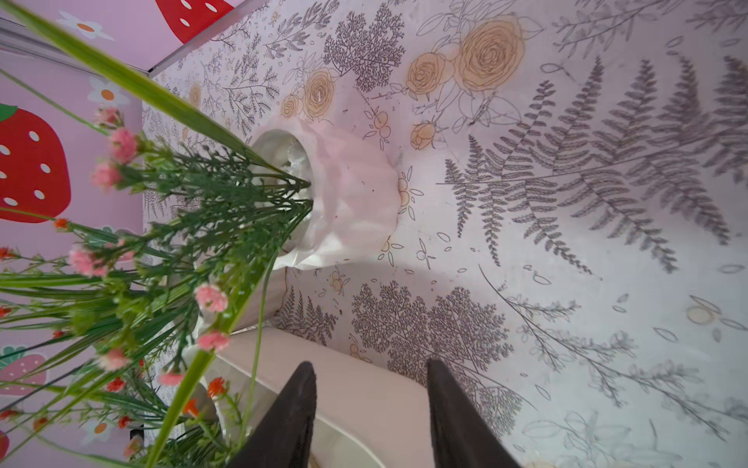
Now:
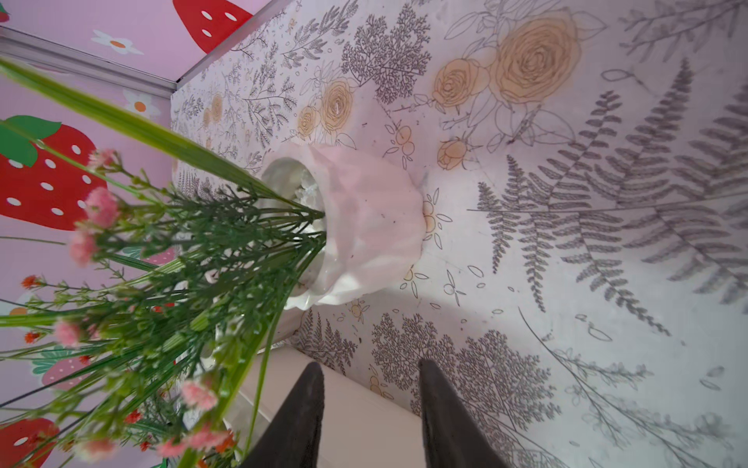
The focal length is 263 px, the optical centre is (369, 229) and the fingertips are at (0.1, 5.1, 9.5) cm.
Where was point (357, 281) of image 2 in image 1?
[340, 242]
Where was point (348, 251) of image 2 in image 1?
[333, 212]
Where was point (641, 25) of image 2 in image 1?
[568, 29]
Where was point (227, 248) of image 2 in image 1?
[224, 204]
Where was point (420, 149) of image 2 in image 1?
[395, 132]
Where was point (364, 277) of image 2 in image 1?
[347, 239]
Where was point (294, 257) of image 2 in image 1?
[283, 217]
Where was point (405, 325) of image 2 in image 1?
[382, 293]
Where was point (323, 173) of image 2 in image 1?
[311, 140]
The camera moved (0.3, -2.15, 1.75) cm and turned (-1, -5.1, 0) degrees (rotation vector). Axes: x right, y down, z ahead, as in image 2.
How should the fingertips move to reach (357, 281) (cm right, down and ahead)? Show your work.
In image 1: (340, 242)
Lens distortion: small
Corrected for the turn = (340, 242) rotated by (1, 5.1, 0) degrees = (364, 237)
Parallax in y = 237 - 281 = -44 px
Pixels from centre = 237 - 229 = 8 px
Depth = (focal length * move down - pixels from centre * move ahead) / parallax = (263 * (-2.15) - 8 * 1.75) / (-44) = (-565.45 - 14) / (-44) = -579.45 / (-44) = 13.2 cm
Right of the camera ≈ -0.6 cm
Down from the camera ≈ 2.4 cm
From the fingertips = (right, down, depth) - fingertips = (-0.6, 2.4, 13.2) - (0.1, 5.1, 9.5) = (-0.7, -2.7, 3.7) cm
Is that point where the fingertips would close? no
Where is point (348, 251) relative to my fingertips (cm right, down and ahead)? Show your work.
In image 1: (333, 212)
Lens distortion: small
Corrected for the turn = (333, 212) rotated by (1, 5.1, 0) degrees = (357, 208)
Parallax in y = 208 - 251 = -43 px
Pixels from centre = 208 - 229 = -21 px
Depth = (focal length * move down - pixels from centre * move ahead) / parallax = (263 * (-2.15) - (-21) * 1.75) / (-43) = (-565.45 - (-36.75)) / (-43) = -528.7 / (-43) = 12.3 cm
Right of the camera = (x - centre x) * depth / focal length = (348 - 369) * 12.3 / 263 = -1.0 cm
Down from the camera = (y - centre y) * depth / focal length = (251 - 229) * 12.3 / 263 = 1.0 cm
From the fingertips = (right, down, depth) - fingertips = (-1.0, 1.0, 12.3) - (0.1, 5.1, 9.5) = (-1.1, -4.1, 2.8) cm
Is that point where the fingertips would close? no
